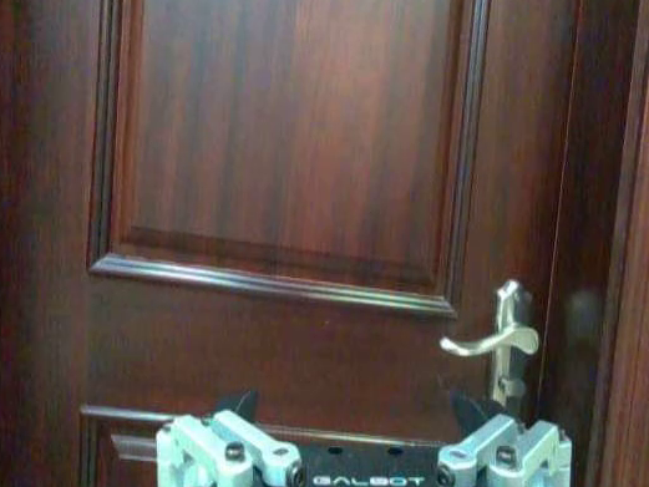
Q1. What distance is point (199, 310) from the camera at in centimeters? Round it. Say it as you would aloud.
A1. Fifty-four centimetres.

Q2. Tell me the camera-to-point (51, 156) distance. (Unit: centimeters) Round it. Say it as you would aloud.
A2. Fifty-three centimetres.

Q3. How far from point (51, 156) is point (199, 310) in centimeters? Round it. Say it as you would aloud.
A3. Twenty-four centimetres.

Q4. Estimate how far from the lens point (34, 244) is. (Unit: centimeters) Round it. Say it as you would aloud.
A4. Fifty-three centimetres.

